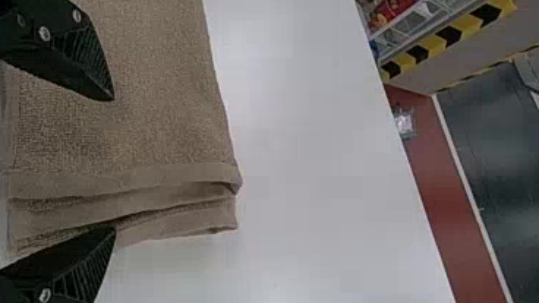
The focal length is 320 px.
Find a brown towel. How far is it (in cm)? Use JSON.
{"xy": [122, 163], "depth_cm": 23.2}
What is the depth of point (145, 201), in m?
0.24
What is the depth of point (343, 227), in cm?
36.3
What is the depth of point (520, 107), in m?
4.46
